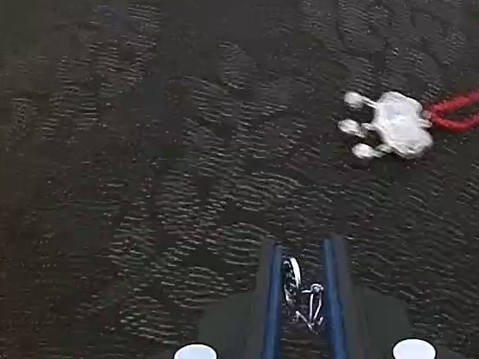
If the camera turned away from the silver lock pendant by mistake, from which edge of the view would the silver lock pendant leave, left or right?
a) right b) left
a

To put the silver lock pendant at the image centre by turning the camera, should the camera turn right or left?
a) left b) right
b

